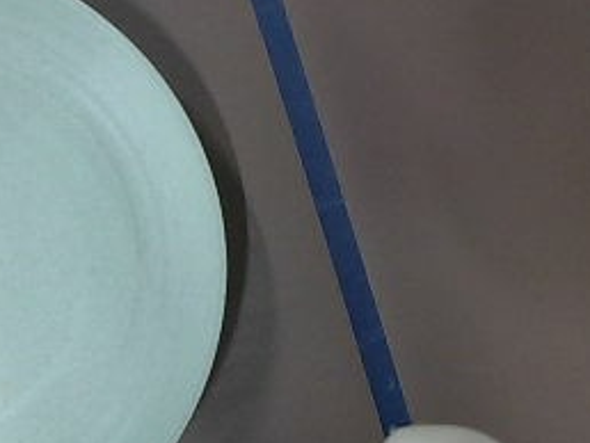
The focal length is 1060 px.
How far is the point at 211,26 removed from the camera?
35.2 cm

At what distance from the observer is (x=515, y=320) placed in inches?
13.96

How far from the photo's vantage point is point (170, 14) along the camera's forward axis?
1.154 feet

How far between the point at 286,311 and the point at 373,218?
4.2cm

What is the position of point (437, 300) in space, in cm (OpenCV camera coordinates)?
(4.8, 2.7, 35.5)

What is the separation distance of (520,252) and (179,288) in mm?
113

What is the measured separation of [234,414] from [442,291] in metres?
0.080

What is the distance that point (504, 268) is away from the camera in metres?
0.354

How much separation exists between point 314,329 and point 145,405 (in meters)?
0.059

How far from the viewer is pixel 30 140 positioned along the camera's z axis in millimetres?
351

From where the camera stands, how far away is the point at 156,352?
348mm

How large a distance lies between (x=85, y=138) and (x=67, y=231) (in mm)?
31

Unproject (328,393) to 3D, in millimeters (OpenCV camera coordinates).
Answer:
(11, 57, 356)

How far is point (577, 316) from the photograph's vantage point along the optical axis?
0.354 meters

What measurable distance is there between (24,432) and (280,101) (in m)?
0.134

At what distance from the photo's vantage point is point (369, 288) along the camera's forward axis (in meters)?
0.355

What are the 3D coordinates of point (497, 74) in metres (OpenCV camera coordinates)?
(0.068, -0.050, 0.352)

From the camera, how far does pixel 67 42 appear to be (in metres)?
0.339
